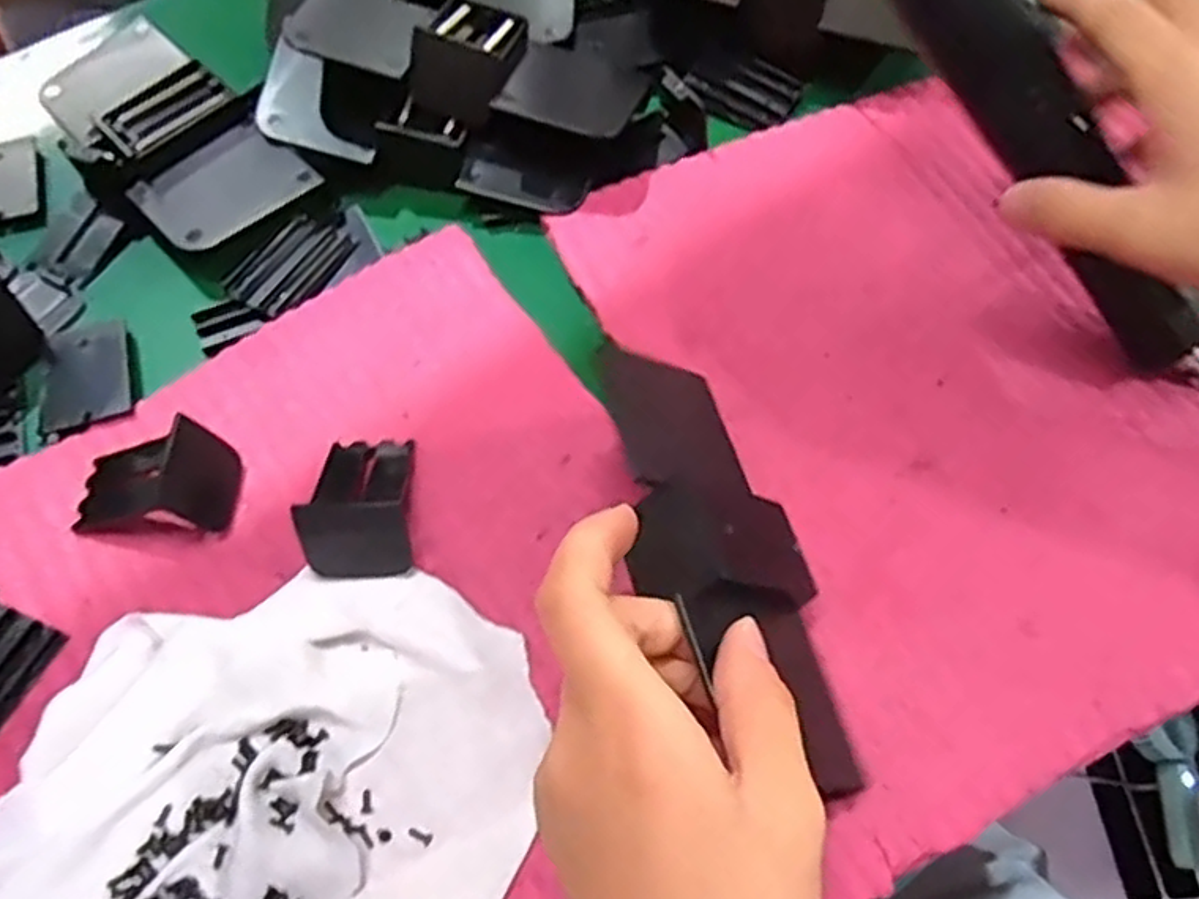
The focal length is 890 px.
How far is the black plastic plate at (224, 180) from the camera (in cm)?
41.5
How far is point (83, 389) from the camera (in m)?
0.378
